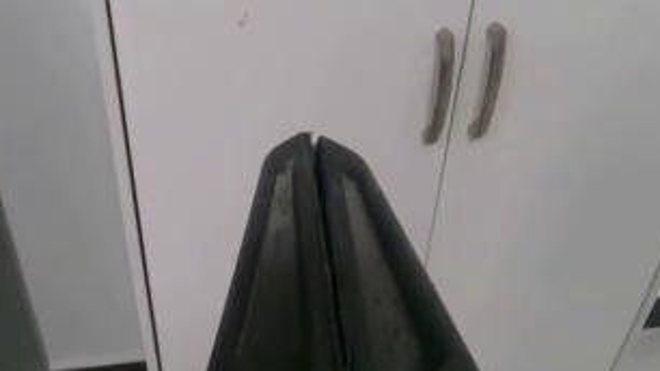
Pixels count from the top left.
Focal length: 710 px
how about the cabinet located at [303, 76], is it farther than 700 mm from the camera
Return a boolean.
False
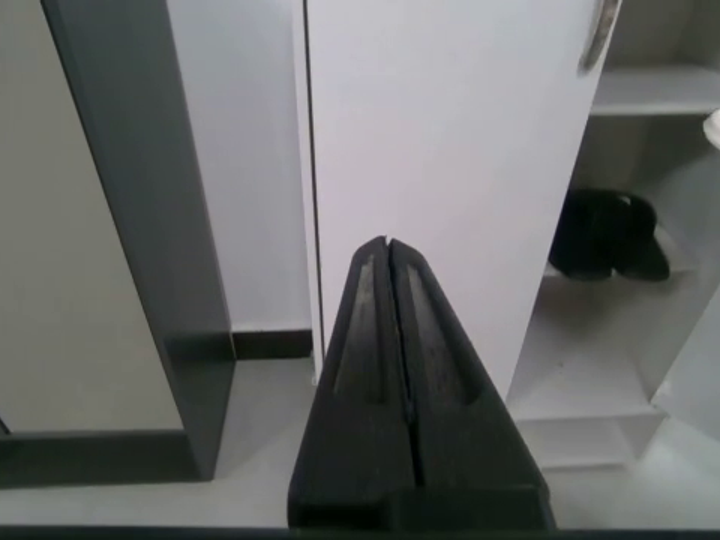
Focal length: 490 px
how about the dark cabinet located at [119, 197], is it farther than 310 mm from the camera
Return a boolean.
True
